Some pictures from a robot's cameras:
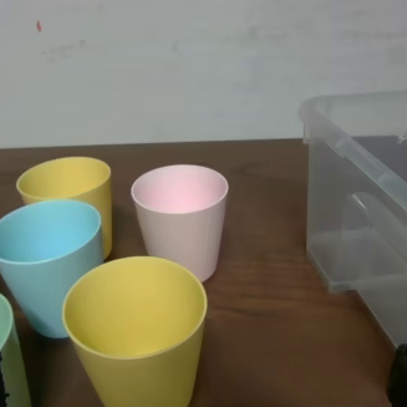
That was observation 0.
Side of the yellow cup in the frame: left.
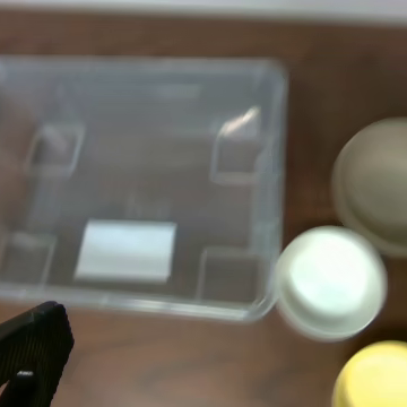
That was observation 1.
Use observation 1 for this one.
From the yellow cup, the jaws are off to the left as seen in the photo.
